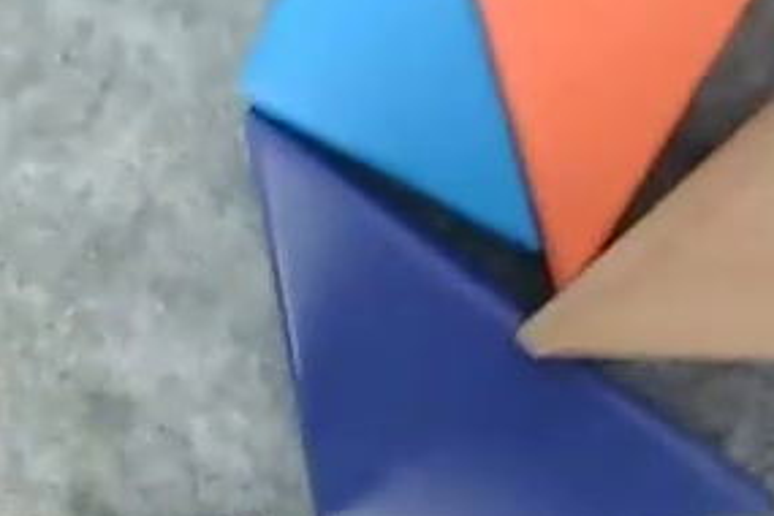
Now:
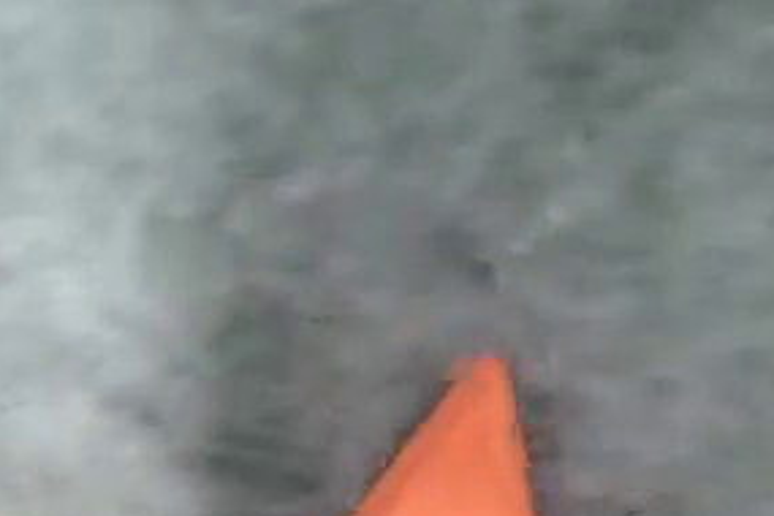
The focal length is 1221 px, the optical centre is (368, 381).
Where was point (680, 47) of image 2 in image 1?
out of view
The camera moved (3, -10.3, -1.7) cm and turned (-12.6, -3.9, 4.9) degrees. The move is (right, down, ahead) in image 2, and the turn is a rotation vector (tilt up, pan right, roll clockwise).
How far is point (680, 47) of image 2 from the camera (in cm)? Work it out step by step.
Same point in image 1: out of view, so can't triangulate
Depth by eye: about 9.0 cm
